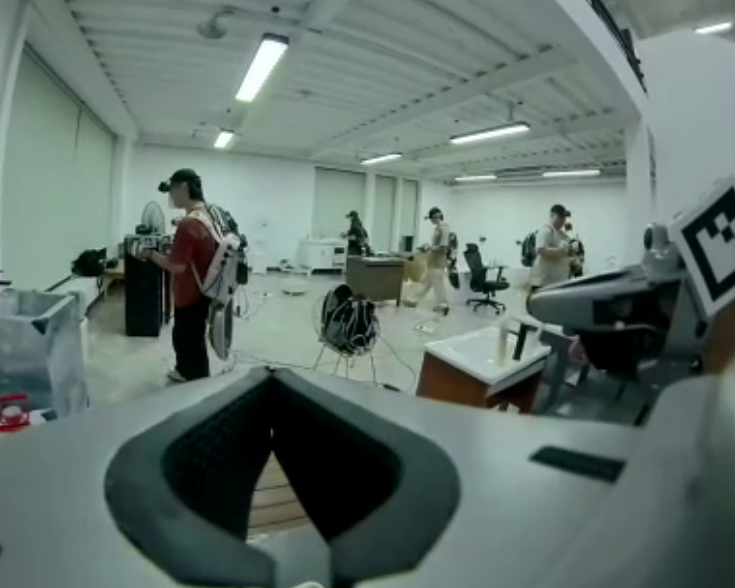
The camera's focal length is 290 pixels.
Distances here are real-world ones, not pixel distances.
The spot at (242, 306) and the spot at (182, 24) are 3.68 meters apart.
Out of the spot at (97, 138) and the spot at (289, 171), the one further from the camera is the spot at (289, 171).
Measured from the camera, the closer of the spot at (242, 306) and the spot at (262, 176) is the spot at (242, 306).
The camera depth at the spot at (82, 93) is 1.69 meters.
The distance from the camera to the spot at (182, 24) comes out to 1.40 meters.
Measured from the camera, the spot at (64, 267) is 2.14 meters away.
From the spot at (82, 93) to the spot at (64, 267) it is 2.11 meters.
